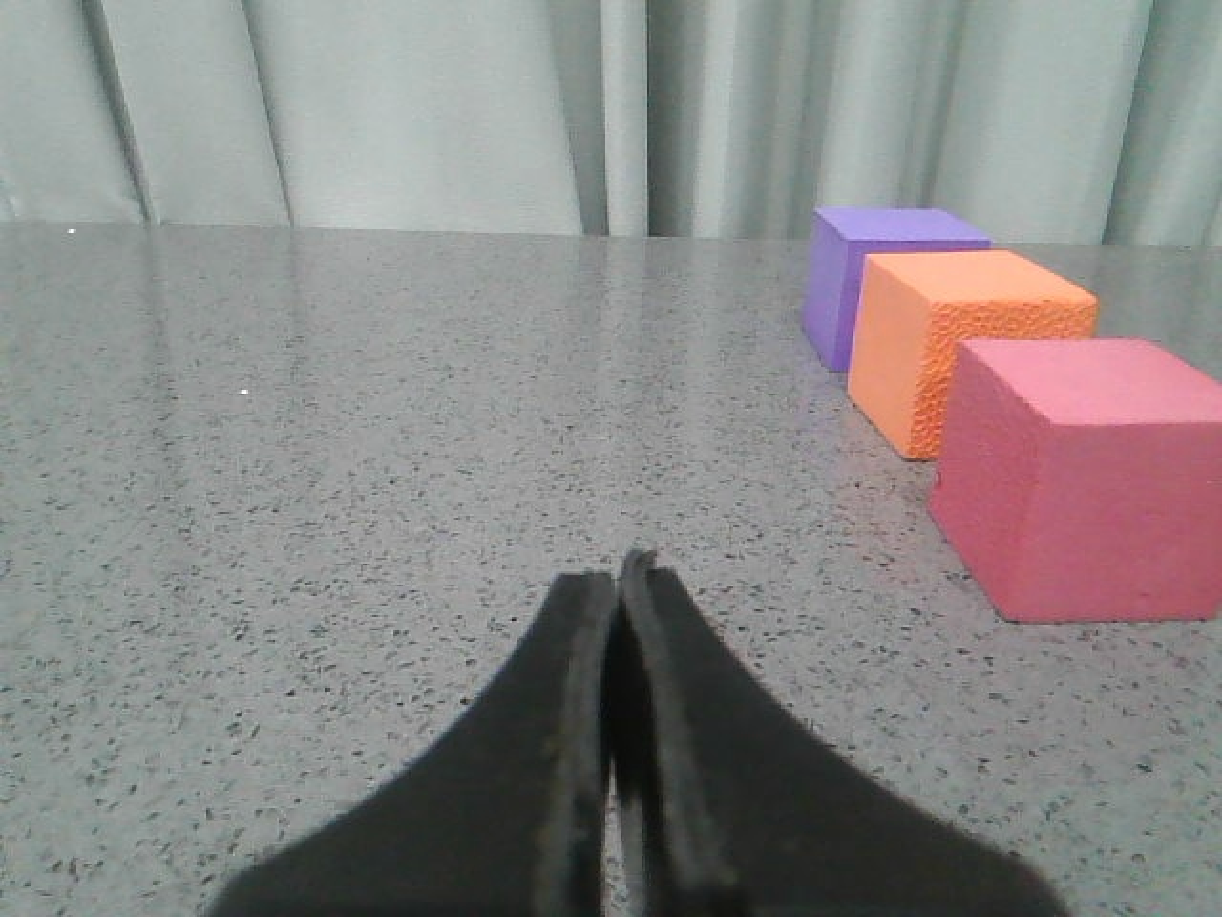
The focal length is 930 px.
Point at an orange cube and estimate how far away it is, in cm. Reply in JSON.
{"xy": [927, 300], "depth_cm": 31.8}
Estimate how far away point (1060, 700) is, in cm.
22.4
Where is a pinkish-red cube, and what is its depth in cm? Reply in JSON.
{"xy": [1075, 497], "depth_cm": 23.5}
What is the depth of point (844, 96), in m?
0.612
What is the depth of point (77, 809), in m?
0.191
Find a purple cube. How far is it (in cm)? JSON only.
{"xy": [846, 234], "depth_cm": 39.8}
